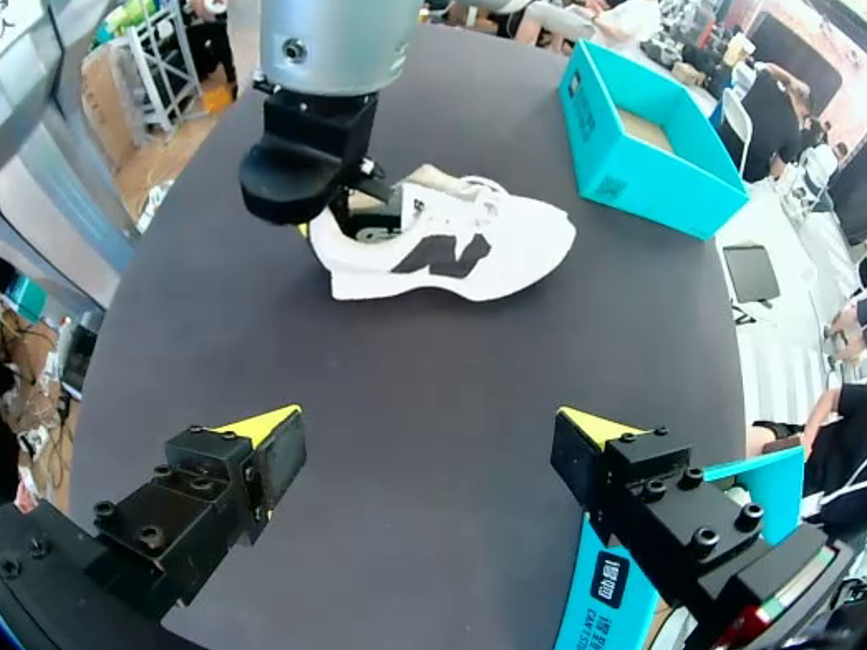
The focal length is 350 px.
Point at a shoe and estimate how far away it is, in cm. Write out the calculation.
Location: (478, 242)
Endpoints: (441, 288), (442, 172)
Size in the image = √((442 - 441)² + (288 - 172)²) = 116 px
Physical size ≈ 12.0 cm
Depth = focal length · physical size / size in the image = 350 · 12.0 / 116 = 36.2 cm
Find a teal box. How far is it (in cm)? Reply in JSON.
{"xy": [688, 189], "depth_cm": 42.6}
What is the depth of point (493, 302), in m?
0.405
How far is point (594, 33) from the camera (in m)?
1.608
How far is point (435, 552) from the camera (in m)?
0.274
